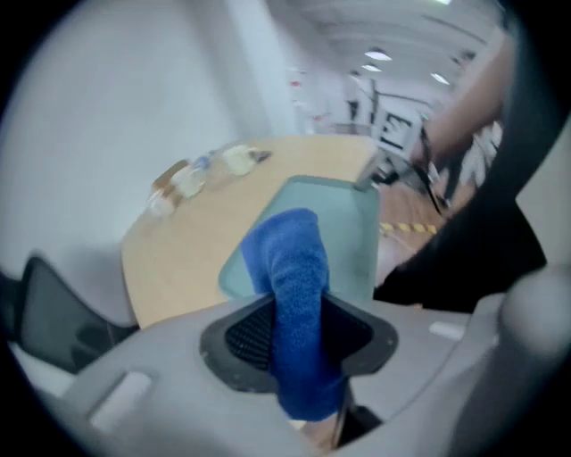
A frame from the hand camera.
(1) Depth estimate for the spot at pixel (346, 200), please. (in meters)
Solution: 0.282 meters.
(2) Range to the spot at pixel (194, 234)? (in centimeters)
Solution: 30.2 centimeters.
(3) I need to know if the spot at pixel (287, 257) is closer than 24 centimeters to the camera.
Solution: Yes.
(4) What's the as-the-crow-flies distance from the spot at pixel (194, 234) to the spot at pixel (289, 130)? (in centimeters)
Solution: 133.5 centimeters.
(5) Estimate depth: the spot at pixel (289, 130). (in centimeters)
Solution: 117.5 centimeters.
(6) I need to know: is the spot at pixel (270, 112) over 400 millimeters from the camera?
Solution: Yes.
